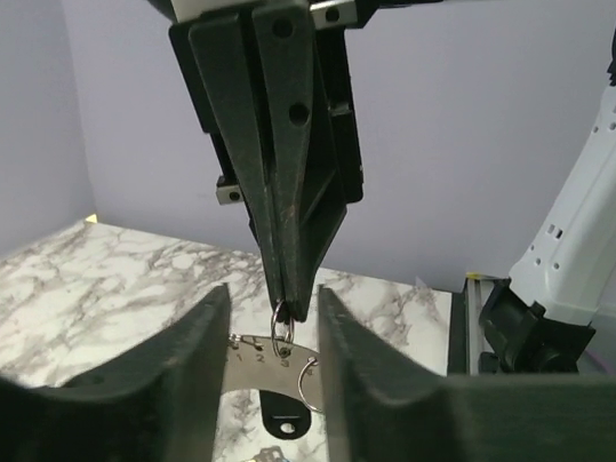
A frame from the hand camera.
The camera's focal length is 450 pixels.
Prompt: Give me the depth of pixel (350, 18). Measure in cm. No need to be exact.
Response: 19 cm

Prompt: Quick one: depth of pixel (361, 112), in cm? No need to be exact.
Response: 69 cm

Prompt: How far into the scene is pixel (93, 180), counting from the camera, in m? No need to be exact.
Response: 0.90 m

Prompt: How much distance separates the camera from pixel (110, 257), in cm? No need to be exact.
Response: 74 cm

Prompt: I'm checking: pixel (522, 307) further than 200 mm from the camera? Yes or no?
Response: Yes

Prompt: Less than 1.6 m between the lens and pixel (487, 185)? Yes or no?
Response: Yes

